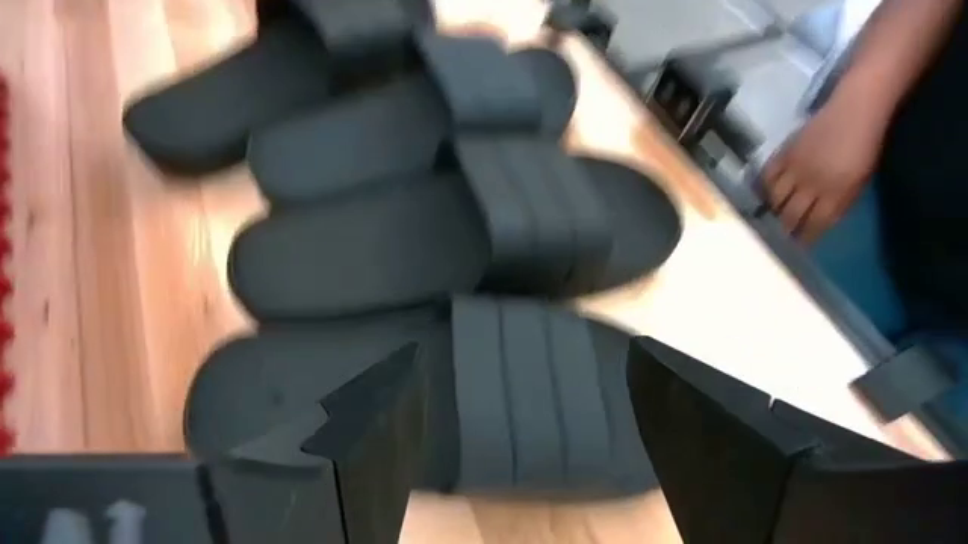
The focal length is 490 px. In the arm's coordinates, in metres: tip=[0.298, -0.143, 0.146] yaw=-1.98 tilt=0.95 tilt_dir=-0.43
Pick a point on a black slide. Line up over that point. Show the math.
Black slide: pixel (530, 221)
Spot straight below the gripper: (504, 475)
Offset right in the picture ≈ 0.014 m
Offset up in the picture ≈ 0.121 m
Picture right, in the arm's axes = (cos(yaw), sin(yaw)) = (cos(-1.98), sin(-1.98)) = (-0.398, -0.917)
Picture up, in the arm's axes = (-sin(yaw), cos(yaw)) = (0.917, -0.398)
Move = offset right × picture right + offset up × picture up = 0.014 × (-0.398, -0.917) + 0.121 × (0.917, -0.398) = (0.105, -0.061) m
Target = tip + move = (0.298, -0.143) + (0.105, -0.061) = (0.403, -0.204) m
Distance to move = √(0.105² + (-0.061)²) = 0.121 m
Lined up before the move (within 0.02 m)? 0.121 ≥ 0.02, so no
